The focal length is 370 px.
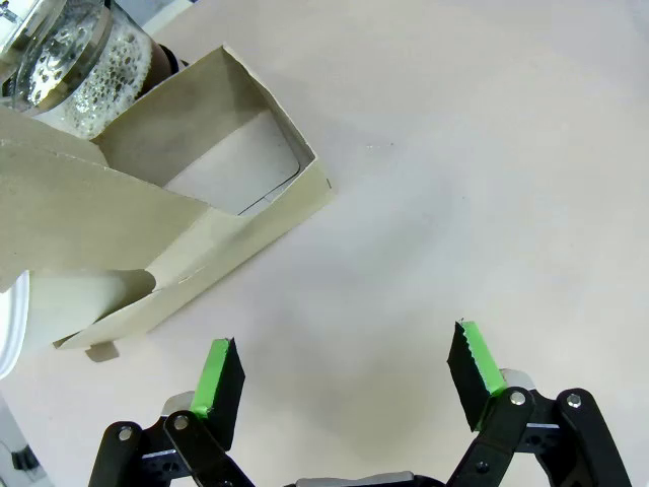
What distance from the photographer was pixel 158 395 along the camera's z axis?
0.251 meters

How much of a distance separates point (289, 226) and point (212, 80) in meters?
0.103

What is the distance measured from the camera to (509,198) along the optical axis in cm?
22.5

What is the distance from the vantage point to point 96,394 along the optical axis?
0.853 feet

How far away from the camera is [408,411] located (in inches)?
8.88

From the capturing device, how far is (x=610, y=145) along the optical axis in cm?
21.4

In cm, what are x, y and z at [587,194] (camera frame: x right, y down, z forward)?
(19.0, -3.9, 21.6)

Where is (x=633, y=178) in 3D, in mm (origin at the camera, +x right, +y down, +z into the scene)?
(241, -55, 210)

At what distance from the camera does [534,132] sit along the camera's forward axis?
224 millimetres

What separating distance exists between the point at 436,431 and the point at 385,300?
99mm

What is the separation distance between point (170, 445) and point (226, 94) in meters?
0.193

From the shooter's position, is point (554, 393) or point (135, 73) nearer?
point (135, 73)

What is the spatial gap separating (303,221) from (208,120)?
0.305 ft

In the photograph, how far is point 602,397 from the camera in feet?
0.670

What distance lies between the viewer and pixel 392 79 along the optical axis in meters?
0.241

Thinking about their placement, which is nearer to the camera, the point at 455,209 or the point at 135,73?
the point at 135,73

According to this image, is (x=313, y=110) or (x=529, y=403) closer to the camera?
(x=529, y=403)
